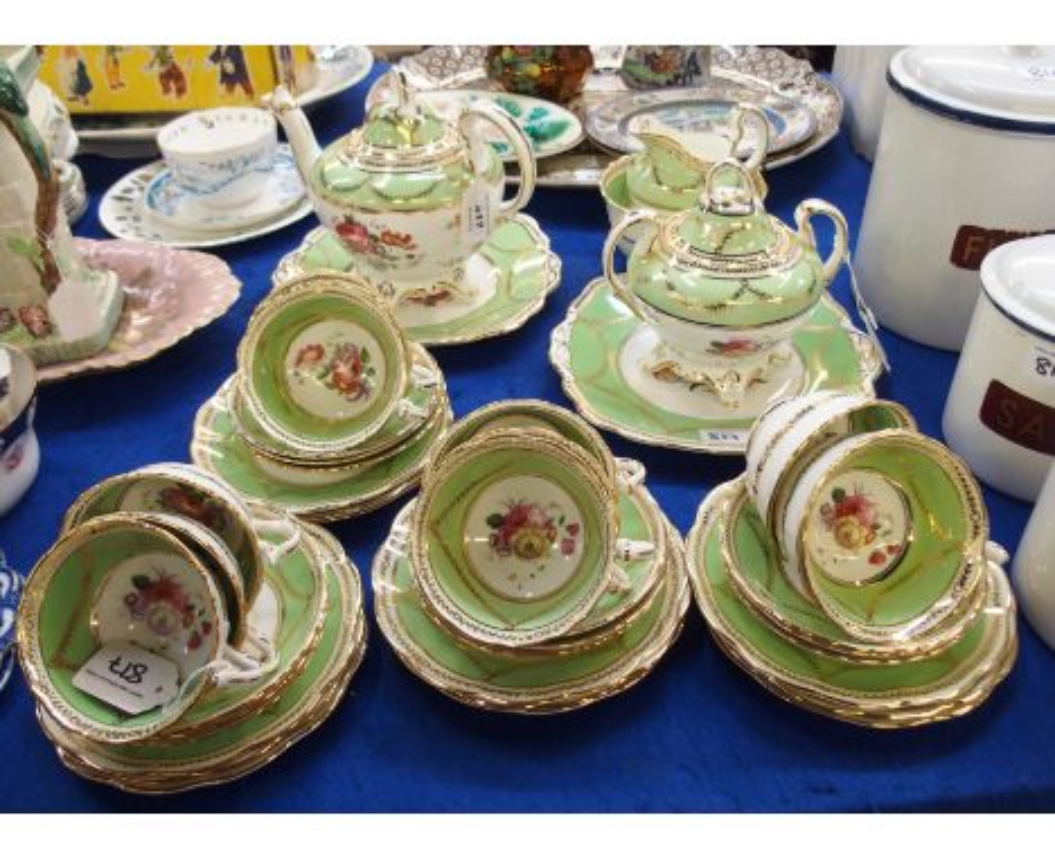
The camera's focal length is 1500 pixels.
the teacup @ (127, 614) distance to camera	0.798 m
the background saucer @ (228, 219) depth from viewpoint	1.148 m
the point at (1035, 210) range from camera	0.937 m
